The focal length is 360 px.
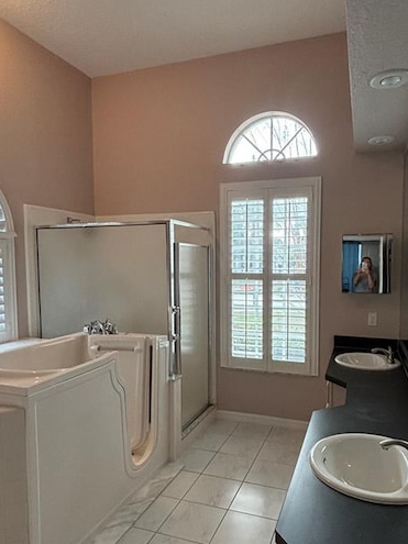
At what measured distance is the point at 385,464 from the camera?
1351 mm

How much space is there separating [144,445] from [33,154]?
8.25 ft

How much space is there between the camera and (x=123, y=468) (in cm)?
226

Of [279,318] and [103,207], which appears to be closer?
[279,318]

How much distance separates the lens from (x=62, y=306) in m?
3.18

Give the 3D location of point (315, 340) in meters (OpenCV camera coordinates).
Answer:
(0.98, 0.61, 3.07)

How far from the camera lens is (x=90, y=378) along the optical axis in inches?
79.9

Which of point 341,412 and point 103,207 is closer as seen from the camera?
point 341,412

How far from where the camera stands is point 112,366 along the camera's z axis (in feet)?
7.18

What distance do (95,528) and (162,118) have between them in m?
3.31

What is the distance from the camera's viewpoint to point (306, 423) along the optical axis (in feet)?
10.2

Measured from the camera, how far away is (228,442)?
3.00 m

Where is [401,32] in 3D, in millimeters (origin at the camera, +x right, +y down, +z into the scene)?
(737, -878, 1325)

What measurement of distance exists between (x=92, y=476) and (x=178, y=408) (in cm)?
90

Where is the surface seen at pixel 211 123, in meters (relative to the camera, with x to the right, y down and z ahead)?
(0.09, -1.35, 3.41)

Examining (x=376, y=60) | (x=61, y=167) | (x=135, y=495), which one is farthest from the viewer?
(x=61, y=167)

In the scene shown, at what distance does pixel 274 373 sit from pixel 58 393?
6.53ft

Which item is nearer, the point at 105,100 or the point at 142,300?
the point at 142,300

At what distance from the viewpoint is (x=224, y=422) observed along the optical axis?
3.37 meters

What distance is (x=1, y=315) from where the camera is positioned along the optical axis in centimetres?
297

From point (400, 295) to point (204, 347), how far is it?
5.72ft

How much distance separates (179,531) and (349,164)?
2.88 meters

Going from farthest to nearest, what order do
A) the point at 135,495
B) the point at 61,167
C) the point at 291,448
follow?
the point at 61,167 > the point at 291,448 > the point at 135,495
